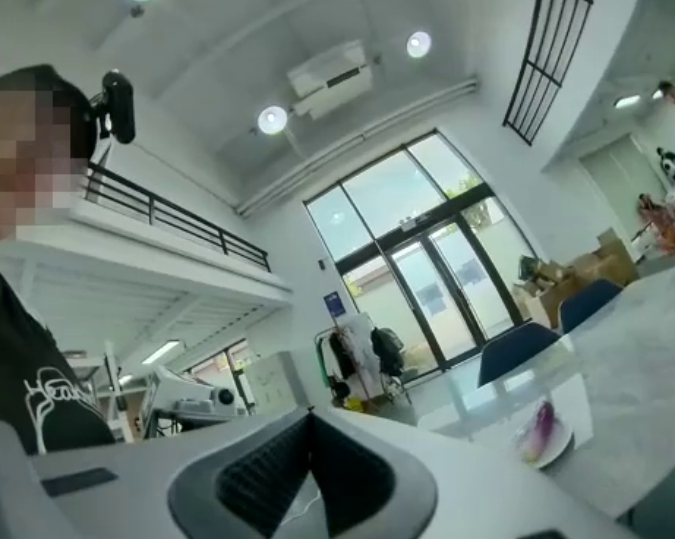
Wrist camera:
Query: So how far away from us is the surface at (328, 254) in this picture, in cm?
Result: 459.3
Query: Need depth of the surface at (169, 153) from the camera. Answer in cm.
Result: 314.8
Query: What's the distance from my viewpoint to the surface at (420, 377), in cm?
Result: 363.4
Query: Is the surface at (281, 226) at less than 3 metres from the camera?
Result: No
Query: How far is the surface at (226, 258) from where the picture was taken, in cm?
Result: 289.4
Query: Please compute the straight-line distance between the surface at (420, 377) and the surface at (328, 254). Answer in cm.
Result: 298.0
